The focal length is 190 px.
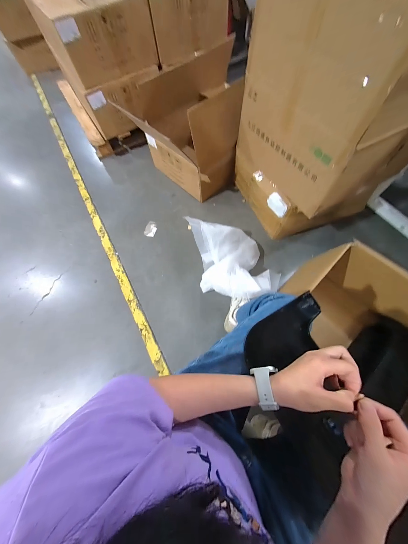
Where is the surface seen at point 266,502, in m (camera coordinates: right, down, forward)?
(0.105, 0.387, 0.319)

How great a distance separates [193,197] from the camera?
1.20 m

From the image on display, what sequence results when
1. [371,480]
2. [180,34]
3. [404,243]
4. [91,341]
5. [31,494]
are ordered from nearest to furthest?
[31,494] < [371,480] < [91,341] < [404,243] < [180,34]

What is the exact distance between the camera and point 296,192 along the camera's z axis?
776 millimetres

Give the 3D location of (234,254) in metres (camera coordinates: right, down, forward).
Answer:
(0.160, -0.092, 0.981)

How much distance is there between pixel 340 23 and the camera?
456 millimetres

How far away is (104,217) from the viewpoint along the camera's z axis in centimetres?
116.3

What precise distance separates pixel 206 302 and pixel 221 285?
14.0 cm

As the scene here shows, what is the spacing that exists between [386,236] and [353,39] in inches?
35.89

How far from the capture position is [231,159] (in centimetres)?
106.6

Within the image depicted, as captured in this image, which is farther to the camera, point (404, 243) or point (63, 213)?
point (63, 213)

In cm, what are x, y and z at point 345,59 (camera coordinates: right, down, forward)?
(35.3, -53.2, 47.6)

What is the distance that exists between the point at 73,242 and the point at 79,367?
0.70 metres

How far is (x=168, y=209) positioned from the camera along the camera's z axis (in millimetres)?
1169

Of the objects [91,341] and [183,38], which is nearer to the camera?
[91,341]

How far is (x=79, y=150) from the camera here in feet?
4.73

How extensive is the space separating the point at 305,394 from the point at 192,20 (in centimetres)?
172.9

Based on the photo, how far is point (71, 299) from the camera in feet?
2.98

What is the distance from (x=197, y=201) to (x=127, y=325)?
820 mm

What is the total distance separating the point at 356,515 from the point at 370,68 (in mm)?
804

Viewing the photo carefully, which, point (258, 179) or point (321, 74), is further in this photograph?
point (258, 179)

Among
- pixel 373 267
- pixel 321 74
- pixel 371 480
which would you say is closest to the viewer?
pixel 371 480

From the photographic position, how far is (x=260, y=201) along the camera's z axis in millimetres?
1002
